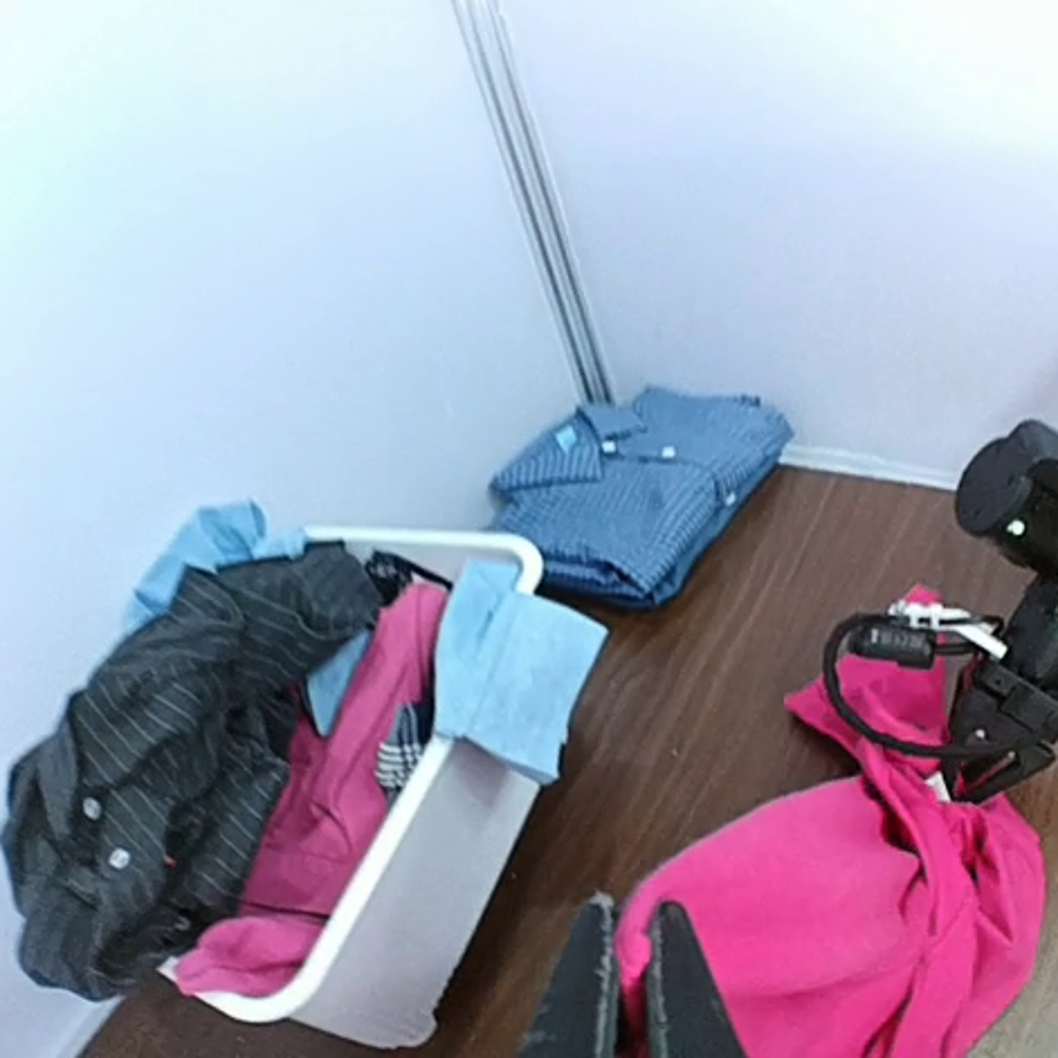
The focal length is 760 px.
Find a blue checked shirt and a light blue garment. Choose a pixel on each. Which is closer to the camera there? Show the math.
Blue checked shirt: at (627, 490), depth ~ 71.4 cm
Light blue garment: at (517, 654), depth ~ 41.7 cm
Compare the depths: 41.7 < 71.4
Closer: light blue garment
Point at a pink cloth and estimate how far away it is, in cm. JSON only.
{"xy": [331, 809], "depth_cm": 41.8}
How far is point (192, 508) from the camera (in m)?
0.53
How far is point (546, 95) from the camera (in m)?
0.69
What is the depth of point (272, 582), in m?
0.46
